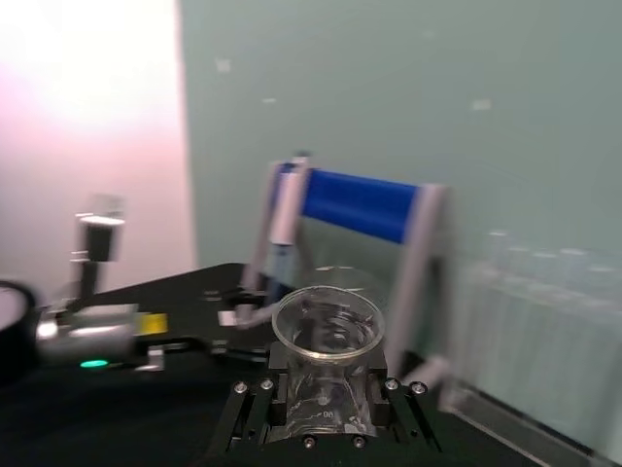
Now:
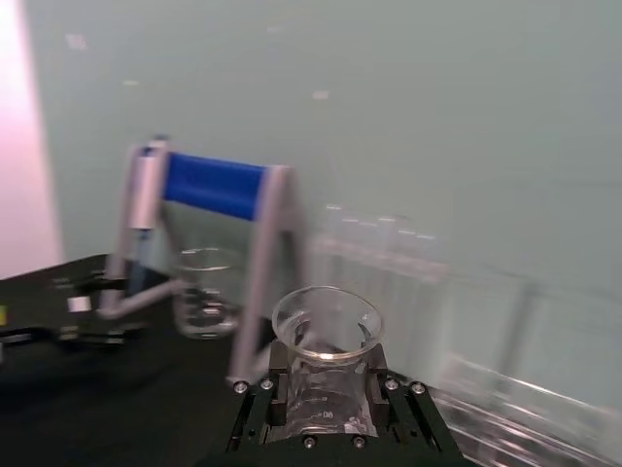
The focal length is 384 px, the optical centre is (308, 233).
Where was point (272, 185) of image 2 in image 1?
[426, 205]
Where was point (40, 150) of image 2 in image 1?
[185, 164]
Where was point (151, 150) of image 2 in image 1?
[293, 166]
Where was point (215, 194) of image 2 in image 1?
[358, 212]
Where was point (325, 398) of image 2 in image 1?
moved
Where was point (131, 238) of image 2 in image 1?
[267, 252]
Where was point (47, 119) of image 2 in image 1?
[192, 136]
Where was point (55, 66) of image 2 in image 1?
[204, 89]
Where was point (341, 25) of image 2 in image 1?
[516, 25]
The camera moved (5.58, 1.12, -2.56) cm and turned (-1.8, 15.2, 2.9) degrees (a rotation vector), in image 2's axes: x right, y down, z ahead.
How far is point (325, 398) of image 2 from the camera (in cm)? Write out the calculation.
In image 1: it moved, so can't triangulate
Estimated depth ≈ 14.6 cm
